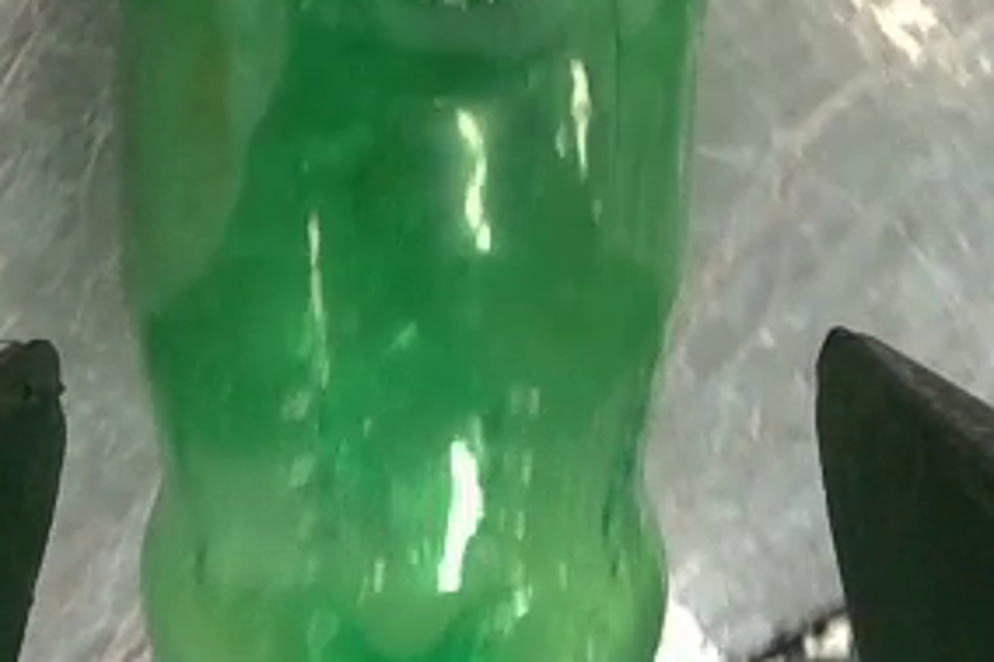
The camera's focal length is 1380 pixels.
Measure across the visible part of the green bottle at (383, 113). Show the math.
Physical size: about 5.5 cm
Edge pixels: (124, 113), (691, 113)
Size in pixels = 691 - 124 = 567 px
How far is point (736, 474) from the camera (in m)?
0.20
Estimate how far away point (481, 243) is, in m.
0.12
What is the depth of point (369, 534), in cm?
13.0
